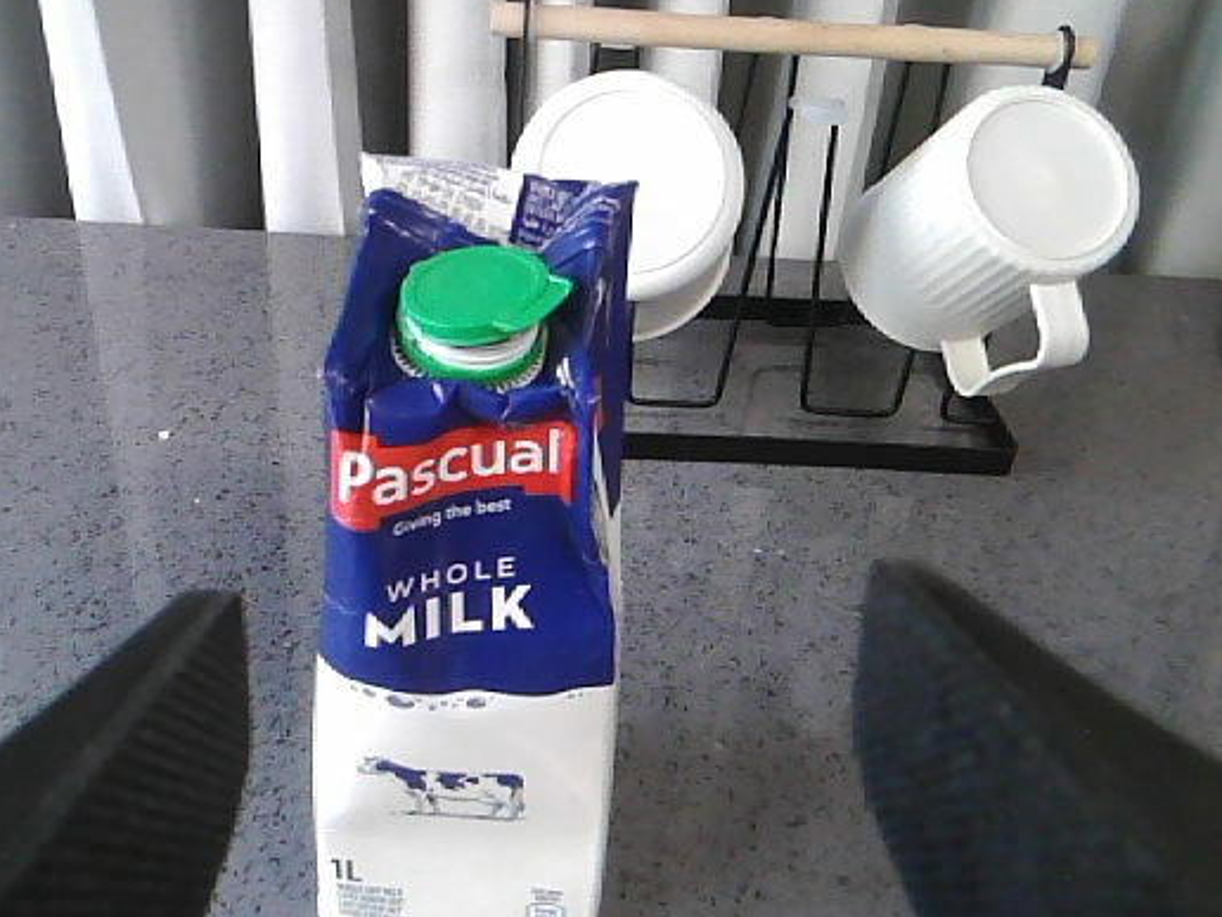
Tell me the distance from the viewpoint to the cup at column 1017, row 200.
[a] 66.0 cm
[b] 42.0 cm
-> b
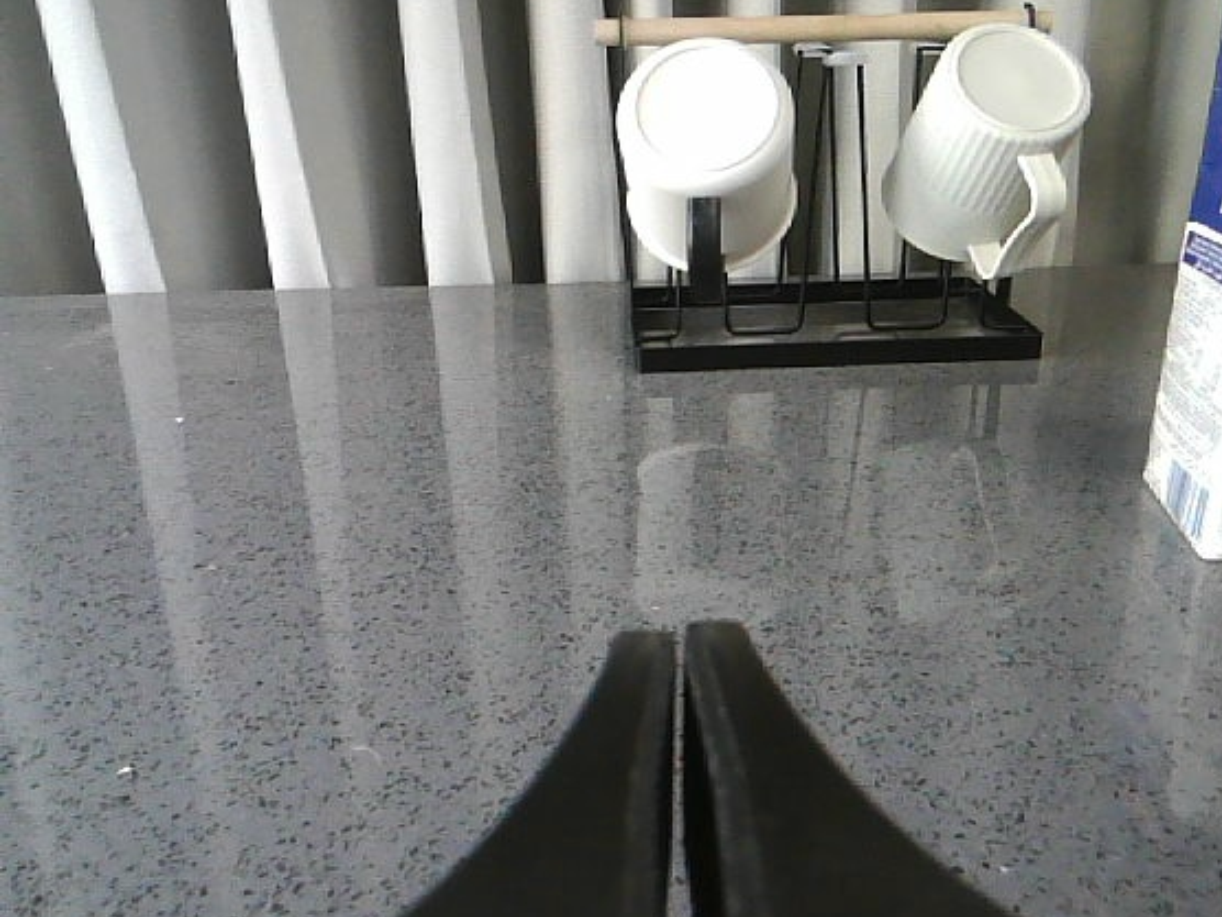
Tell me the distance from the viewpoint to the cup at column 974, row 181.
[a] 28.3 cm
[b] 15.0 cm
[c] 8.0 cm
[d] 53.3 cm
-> d
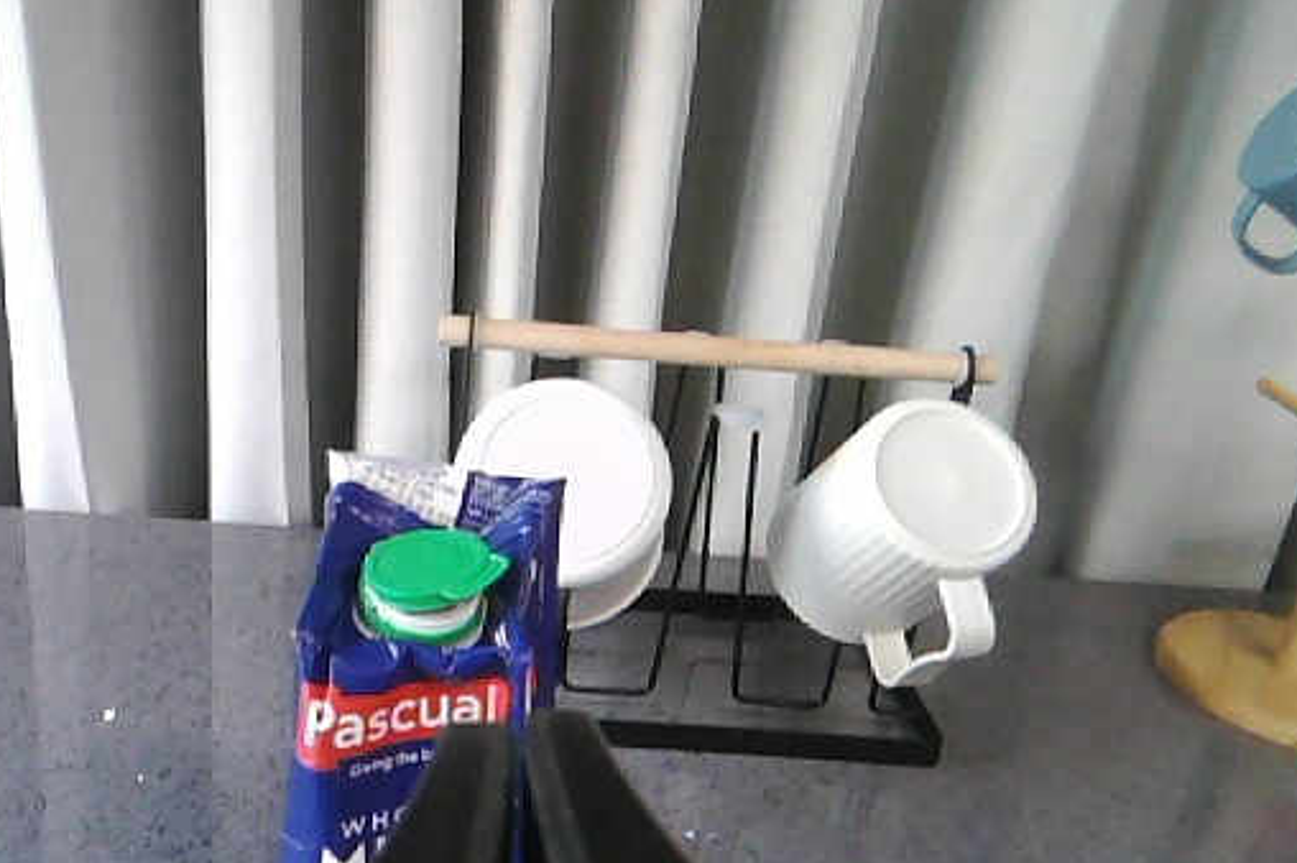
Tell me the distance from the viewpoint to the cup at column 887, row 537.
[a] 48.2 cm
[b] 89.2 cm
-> a
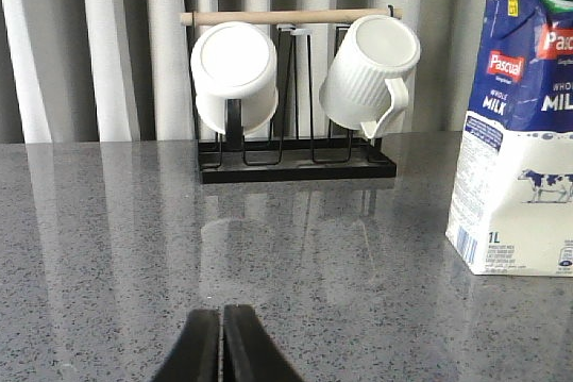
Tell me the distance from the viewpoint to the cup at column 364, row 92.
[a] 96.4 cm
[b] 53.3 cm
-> b
